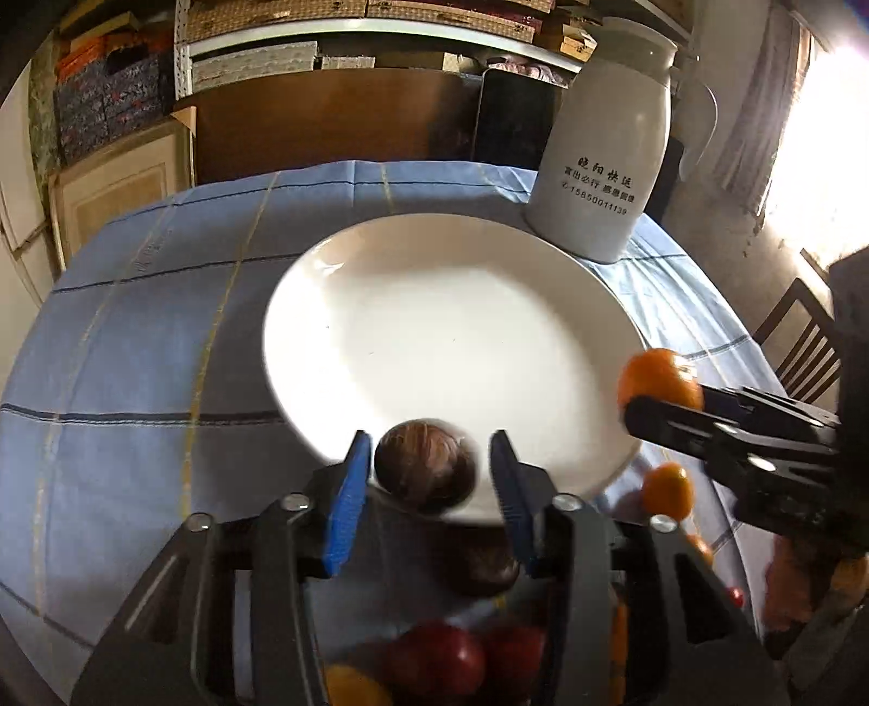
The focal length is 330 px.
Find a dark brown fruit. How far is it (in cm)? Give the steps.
Location: (421, 464)
Opposite edges: (384, 434), (465, 499)
Apparent size = √((465 − 384)² + (499 − 434)²) = 104 px
Real size ≈ 3.7 cm
Depth = focal length × real size / apparent size = 330 × 3.7 / 104 = 11.7 cm
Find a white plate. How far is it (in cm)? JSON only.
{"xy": [466, 322], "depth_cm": 24.0}
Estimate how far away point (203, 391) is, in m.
0.180
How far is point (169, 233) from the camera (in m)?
0.290
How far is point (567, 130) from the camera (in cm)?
27.3
